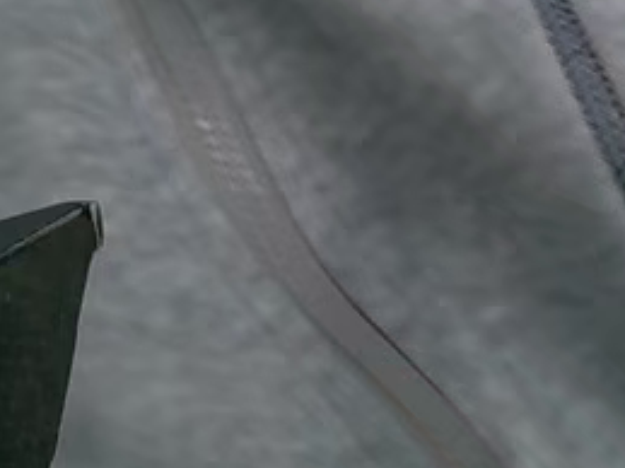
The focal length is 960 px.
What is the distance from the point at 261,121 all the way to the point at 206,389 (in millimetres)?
40

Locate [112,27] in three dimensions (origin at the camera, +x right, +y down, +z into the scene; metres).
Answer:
(-0.031, -0.032, 0.145)

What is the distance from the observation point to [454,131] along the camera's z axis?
130 millimetres

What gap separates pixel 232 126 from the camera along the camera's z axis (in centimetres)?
14.1

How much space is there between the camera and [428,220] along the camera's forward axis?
135 mm

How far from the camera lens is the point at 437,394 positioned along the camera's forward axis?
0.427ft

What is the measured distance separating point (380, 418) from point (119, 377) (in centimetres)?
3.5

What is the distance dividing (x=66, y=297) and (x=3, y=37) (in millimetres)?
65

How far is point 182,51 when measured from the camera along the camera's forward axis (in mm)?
144

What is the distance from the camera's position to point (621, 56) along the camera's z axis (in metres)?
0.124

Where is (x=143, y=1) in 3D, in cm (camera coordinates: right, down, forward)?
(-2.6, -3.6, 14.6)

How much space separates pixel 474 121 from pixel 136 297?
0.170ft

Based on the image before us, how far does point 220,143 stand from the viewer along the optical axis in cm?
14.1

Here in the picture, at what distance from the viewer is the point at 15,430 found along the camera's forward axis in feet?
0.271

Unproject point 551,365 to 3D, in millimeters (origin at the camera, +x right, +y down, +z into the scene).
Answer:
(32, 18, 129)

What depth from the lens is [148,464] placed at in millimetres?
124

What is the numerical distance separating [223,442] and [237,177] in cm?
3.8
